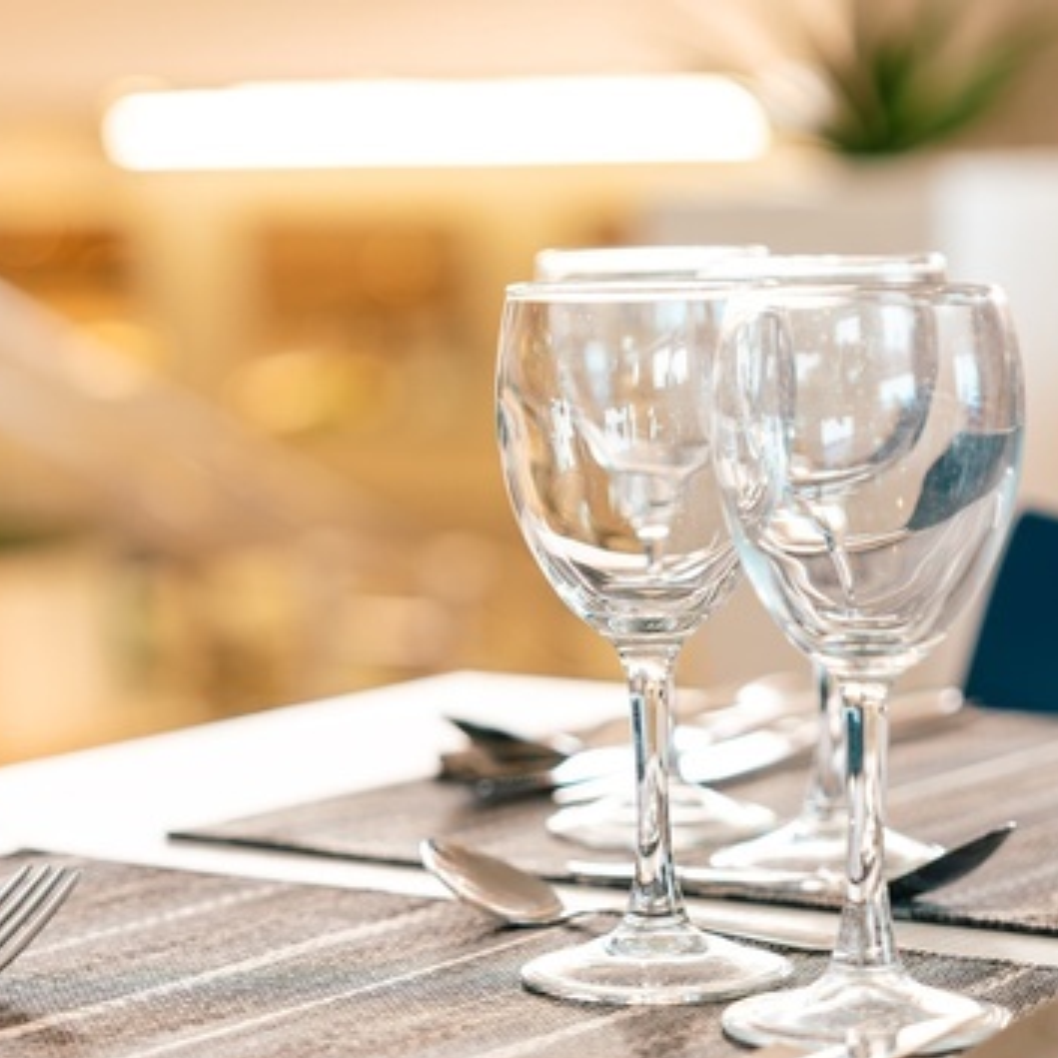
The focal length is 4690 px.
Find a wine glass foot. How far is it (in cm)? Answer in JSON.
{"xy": [858, 1011], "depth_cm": 111.9}
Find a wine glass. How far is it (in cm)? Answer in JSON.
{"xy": [864, 555], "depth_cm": 108.7}
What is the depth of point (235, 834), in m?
1.43
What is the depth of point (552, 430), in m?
1.15
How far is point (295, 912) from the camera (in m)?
1.30
